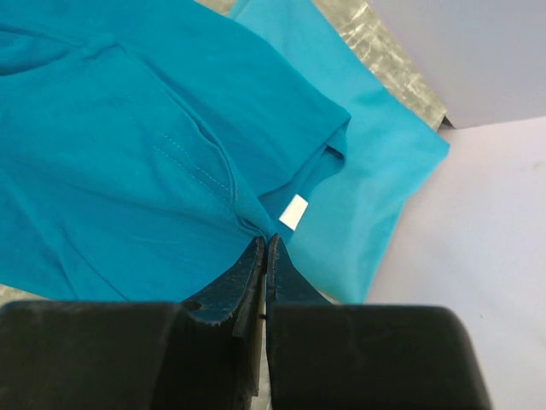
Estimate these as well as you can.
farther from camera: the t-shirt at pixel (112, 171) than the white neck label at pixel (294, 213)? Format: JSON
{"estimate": false}

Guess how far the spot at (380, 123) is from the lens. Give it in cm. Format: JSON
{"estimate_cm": 32.2}

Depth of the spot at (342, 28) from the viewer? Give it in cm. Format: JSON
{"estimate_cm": 31.9}

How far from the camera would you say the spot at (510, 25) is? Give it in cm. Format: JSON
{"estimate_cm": 28.7}

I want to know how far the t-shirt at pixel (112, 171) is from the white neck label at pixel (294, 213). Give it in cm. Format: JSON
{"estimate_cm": 12.9}

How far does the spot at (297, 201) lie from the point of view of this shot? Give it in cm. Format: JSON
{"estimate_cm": 25.6}

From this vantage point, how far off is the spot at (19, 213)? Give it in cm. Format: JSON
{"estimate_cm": 20.3}

